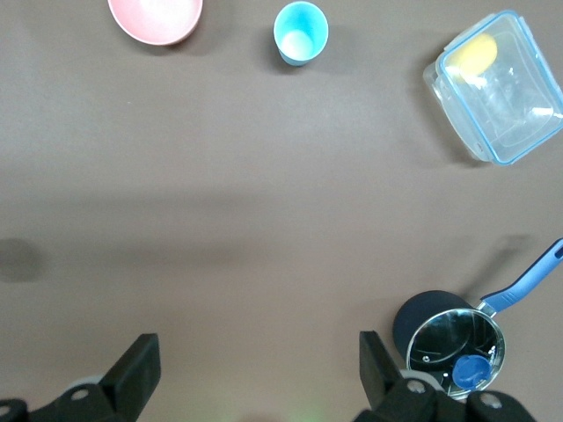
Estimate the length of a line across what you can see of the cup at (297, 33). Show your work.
Real size ≈ 8.2 cm
Edge pixels: (276, 44), (326, 19)
Size in the image = sqrt((326 - 276)^2 + (44 - 19)^2) = 56 px
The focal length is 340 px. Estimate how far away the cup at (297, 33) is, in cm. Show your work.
Depth = focal length * real size / size in the image = 340 * 8.2 / 56 = 49.8 cm
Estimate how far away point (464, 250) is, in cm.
62.7
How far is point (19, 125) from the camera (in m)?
0.560
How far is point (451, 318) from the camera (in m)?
0.558
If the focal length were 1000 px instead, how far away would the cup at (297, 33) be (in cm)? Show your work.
Depth = focal length * real size / size in the image = 1000 * 8.2 / 56 = 146.4 cm
